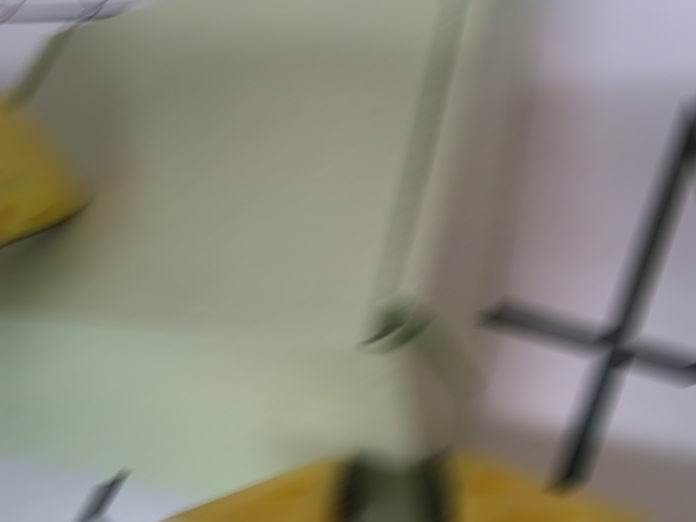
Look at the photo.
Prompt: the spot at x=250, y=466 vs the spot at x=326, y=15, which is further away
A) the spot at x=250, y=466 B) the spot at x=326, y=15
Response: B

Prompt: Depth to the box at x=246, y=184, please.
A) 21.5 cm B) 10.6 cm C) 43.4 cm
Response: B

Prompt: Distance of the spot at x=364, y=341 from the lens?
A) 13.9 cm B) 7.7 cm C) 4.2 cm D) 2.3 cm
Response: B

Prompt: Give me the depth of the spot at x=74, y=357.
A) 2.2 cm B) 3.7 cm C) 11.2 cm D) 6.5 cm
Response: C

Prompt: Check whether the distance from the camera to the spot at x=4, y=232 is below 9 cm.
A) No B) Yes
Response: A

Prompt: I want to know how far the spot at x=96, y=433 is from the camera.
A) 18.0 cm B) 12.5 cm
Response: B

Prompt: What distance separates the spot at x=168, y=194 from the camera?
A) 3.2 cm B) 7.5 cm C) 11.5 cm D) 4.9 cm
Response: C

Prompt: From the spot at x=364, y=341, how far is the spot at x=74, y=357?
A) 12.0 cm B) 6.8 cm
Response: B

